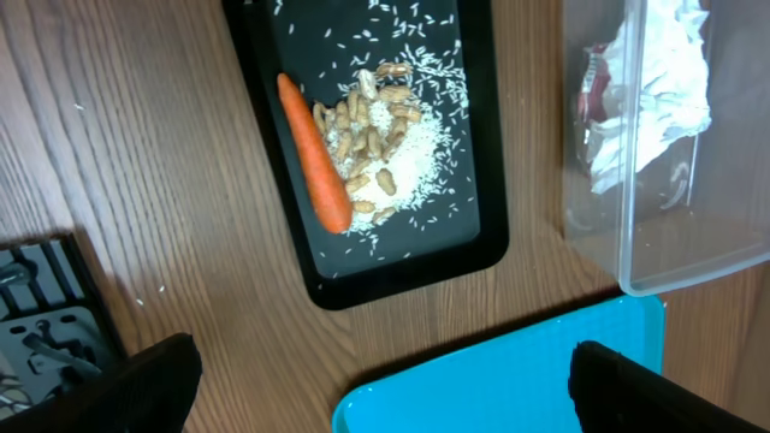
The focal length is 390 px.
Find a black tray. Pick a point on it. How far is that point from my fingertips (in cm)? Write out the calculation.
Where the fingertips would meet: pixel (383, 356), depth: about 9.5 cm
Black tray: pixel (418, 257), depth: about 38.7 cm
Forward = object depth - fingertip depth = 38.7 - 9.5 = 29.2 cm
Right of the fingertips: about 3.2 cm
Down from the fingertips: about 0.6 cm
Distance = sqrt(forward^2 + right^2 + down^2) = sqrt(29.2^2 + 3.2^2 + 0.6^2) = 29.4 cm
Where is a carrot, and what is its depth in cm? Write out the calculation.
Location: (330, 199)
Edge pixels: (281, 73), (342, 231)
Size in pixels = sqrt((342 - 281)^2 + (231 - 73)^2) = 169 px
True size: about 13.5 cm
Distance from the camera = focal length * true size / size in pixels = 390 * 13.5 / 169 = 31.2 cm
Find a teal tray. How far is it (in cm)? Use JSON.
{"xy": [490, 389], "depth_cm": 46.6}
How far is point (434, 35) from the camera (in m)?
0.320
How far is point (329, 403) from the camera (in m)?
0.424
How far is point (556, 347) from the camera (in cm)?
46.6
